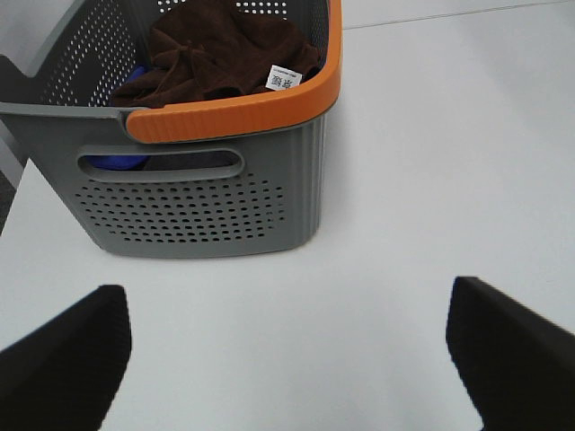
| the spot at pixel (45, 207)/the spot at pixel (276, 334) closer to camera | the spot at pixel (276, 334) |
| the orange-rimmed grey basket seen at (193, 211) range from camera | 37.5 centimetres |
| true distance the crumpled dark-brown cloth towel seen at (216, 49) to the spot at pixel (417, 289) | 38.7 centimetres |
